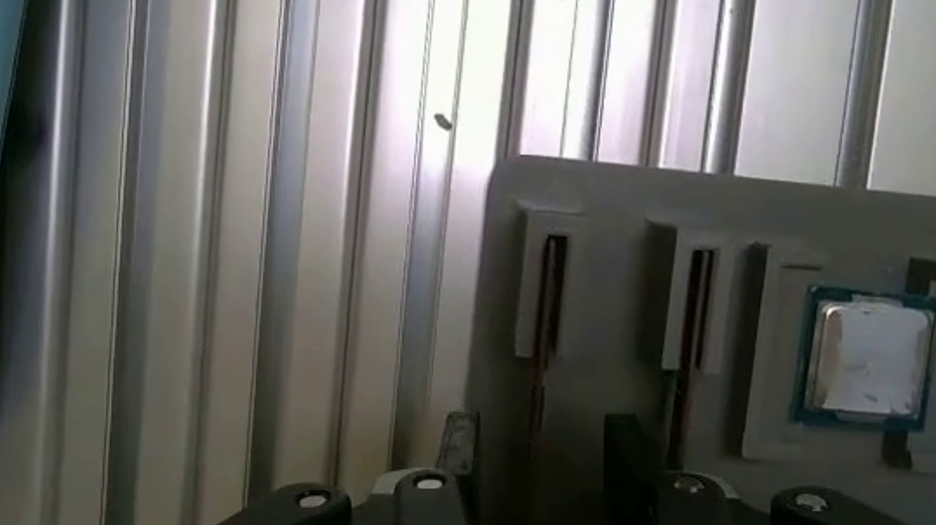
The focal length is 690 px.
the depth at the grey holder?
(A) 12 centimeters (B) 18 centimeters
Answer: (B) 18 centimeters
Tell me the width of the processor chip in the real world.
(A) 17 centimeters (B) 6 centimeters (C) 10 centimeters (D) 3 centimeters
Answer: (D) 3 centimeters
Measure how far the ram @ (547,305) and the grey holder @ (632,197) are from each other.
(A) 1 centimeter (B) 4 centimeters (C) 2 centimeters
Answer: (B) 4 centimeters
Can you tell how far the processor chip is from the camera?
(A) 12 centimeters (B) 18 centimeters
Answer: (B) 18 centimeters
